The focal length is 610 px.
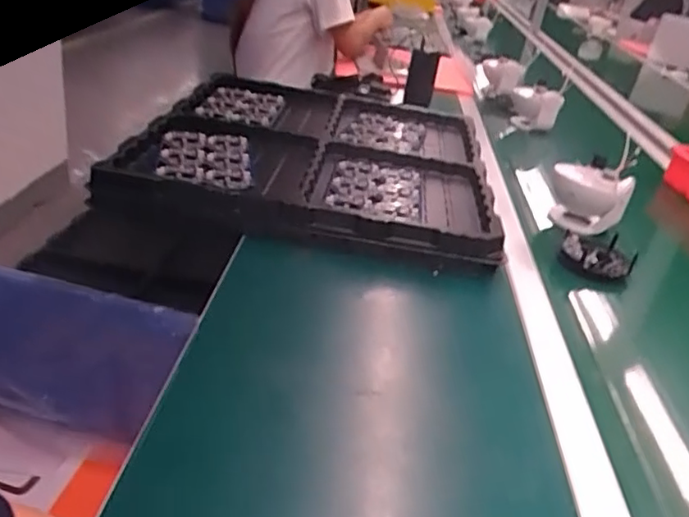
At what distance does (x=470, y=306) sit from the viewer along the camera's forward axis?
0.708 m

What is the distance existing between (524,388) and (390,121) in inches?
27.77

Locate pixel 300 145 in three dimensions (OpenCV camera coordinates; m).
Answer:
(-0.072, -0.186, 1.005)

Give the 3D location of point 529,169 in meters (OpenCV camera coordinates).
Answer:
(0.474, -0.228, 1.562)

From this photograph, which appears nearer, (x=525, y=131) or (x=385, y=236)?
(x=385, y=236)

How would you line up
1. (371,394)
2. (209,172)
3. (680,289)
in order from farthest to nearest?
(680,289) → (209,172) → (371,394)

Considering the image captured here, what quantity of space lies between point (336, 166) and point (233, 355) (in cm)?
43.7

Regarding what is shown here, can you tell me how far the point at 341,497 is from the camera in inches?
17.77

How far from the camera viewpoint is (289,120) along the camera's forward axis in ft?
3.878

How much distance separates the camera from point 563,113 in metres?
1.502

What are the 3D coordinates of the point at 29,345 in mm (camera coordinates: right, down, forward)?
(-473, 130, 918)

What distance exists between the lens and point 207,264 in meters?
1.320

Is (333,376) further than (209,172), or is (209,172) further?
(209,172)

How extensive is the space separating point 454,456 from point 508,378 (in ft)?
0.359

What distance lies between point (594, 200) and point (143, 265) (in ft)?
3.112

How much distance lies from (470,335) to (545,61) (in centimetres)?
128.7

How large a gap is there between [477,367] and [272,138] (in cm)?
55.4

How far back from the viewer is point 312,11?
1.439 m

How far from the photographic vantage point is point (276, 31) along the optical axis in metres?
1.635

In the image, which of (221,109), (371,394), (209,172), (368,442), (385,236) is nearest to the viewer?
(368,442)

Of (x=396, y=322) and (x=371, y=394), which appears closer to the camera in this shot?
(x=371, y=394)

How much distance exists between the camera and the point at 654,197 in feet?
4.387

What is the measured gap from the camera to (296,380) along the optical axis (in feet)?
1.871
